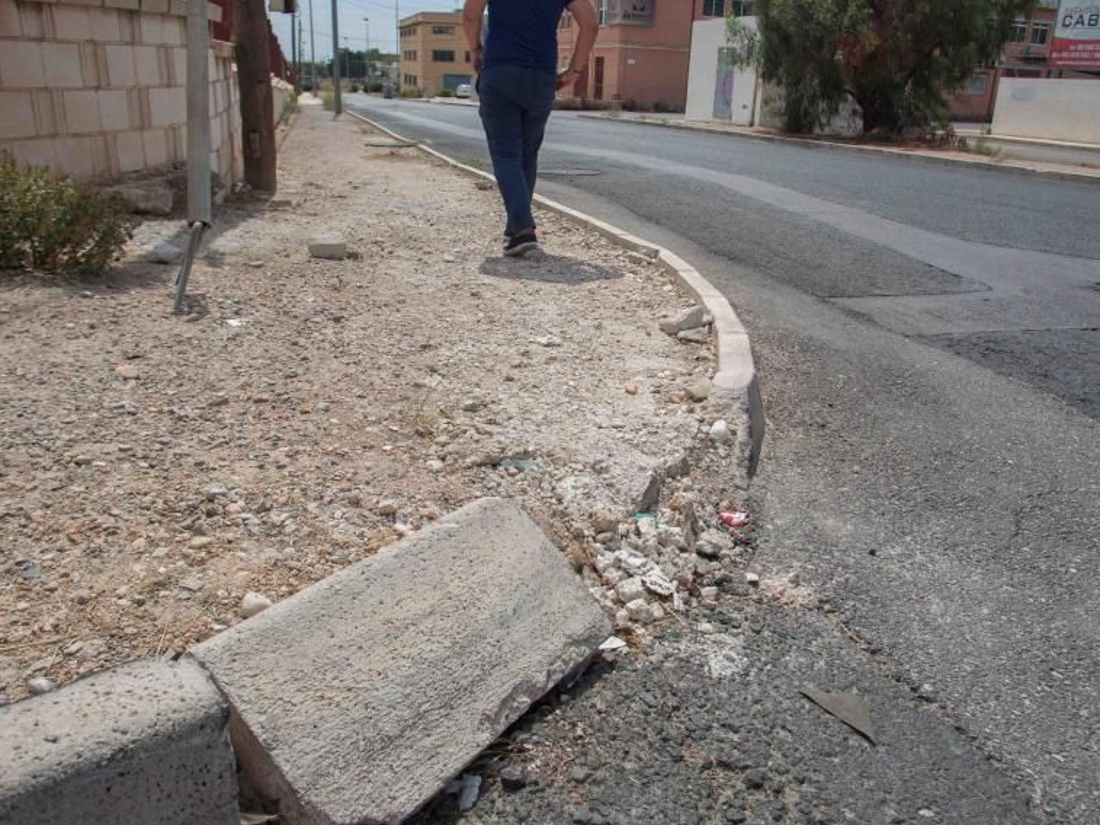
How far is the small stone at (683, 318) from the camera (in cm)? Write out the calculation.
Endpoints: (659, 328), (708, 312)
Actual span ≈ 26.1 cm
Apparent span = √((708 − 659)² + (328 − 312)²) = 52 px
Focal length ≈ 900 px
Distance from the camera = focal length × actual span ÷ apparent span = 900 × 26.1 ÷ 52 = 451.7 cm
